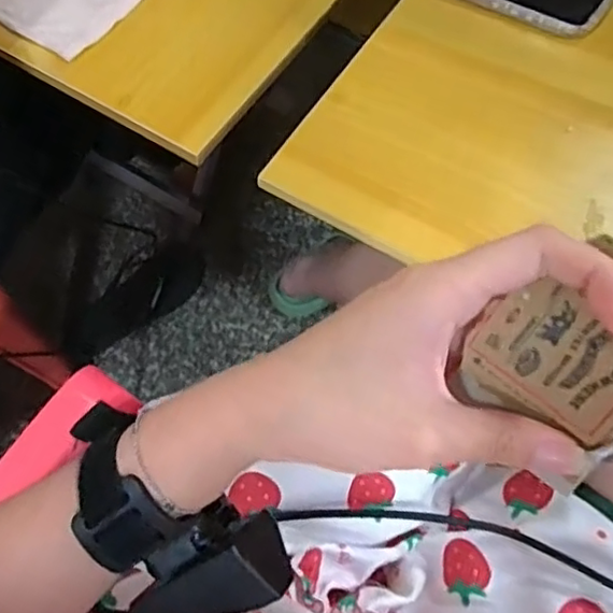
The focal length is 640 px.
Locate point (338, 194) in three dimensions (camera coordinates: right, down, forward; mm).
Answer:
(22, -82, 460)

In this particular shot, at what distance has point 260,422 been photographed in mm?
238

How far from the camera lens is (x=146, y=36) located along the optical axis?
0.548 metres

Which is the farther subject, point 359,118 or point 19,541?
point 359,118

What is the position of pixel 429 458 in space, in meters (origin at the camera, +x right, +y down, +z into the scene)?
(0.039, 0.048, 0.228)

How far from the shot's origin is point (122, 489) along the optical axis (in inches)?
10.18

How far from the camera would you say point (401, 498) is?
433 millimetres

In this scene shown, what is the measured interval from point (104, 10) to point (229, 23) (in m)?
0.121

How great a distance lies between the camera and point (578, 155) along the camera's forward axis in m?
0.463

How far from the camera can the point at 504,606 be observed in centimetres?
41.9

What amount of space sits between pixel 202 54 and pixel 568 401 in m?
0.433

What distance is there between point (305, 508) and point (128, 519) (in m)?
0.176

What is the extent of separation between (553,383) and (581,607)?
217 mm

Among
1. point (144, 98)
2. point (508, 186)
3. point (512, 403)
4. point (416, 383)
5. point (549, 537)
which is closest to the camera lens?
point (416, 383)

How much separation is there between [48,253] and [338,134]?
68.4 cm

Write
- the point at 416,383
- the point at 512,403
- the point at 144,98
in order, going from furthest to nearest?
the point at 144,98
the point at 512,403
the point at 416,383

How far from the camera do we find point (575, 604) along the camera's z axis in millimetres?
405

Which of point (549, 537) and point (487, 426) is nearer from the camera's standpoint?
point (487, 426)

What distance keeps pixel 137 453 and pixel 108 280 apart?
2.603 ft

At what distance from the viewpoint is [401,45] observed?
49.5 cm

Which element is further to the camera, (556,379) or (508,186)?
(508,186)

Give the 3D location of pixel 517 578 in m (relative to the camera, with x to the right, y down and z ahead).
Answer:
(0.119, 0.153, 0.421)

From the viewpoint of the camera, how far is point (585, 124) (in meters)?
0.473
